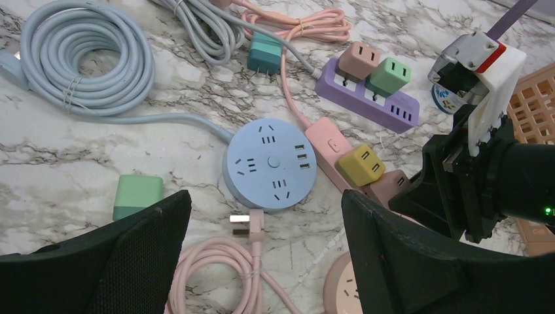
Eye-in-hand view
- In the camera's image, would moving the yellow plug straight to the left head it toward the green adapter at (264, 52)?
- Yes.
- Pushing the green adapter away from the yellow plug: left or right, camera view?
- Left.
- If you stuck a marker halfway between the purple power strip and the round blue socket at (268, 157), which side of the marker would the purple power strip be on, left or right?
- Right.
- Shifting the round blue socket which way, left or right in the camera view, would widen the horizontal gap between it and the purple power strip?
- Left.
